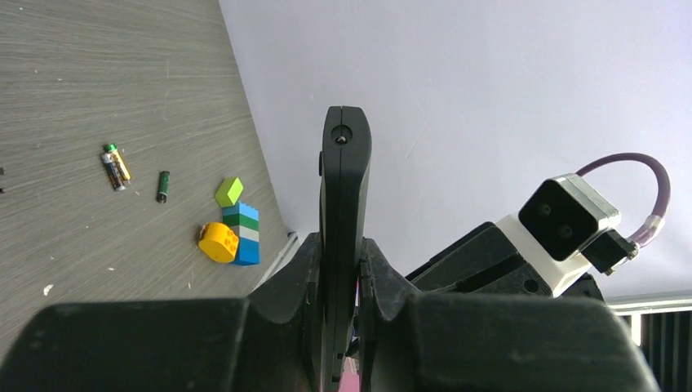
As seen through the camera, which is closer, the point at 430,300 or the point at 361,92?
the point at 430,300

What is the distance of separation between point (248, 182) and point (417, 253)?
0.42 m

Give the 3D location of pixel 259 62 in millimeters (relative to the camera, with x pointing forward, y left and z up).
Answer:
(744, 182, 284)

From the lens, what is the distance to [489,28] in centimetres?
67.3

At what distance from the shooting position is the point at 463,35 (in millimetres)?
683

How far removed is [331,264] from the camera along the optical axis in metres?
0.10

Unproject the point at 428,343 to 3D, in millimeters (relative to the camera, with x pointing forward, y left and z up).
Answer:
(32, -7, -13)

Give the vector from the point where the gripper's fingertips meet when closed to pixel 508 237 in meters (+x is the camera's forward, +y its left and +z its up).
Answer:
(0.078, -0.109, -0.008)

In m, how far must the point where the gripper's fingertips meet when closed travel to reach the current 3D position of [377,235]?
0.70

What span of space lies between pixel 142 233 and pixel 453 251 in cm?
36.9

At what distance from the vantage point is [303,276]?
0.311 feet

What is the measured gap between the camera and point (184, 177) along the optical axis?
1.680 feet

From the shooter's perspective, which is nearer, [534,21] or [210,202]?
[210,202]

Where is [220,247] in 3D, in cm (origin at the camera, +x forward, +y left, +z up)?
(51.3, 18.3, -7.4)

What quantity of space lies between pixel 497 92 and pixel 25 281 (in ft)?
2.50

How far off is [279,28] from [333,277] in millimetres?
727

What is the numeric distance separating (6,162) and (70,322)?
370 millimetres

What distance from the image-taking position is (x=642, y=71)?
2.166 ft

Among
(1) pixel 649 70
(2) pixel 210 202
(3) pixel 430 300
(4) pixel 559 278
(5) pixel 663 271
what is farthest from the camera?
(5) pixel 663 271

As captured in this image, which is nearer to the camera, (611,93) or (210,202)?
(210,202)

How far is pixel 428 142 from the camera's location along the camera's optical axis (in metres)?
0.76

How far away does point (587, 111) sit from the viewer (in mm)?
694

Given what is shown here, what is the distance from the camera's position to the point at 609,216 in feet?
0.67

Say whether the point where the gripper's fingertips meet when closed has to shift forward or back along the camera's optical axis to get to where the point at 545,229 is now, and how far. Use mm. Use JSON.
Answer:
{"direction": "forward", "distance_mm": 74}

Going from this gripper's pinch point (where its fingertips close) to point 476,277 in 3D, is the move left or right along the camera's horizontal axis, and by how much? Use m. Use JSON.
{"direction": "right", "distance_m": 0.080}

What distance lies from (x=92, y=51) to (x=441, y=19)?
0.58 meters

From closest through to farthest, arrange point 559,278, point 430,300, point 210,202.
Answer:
point 430,300 < point 559,278 < point 210,202
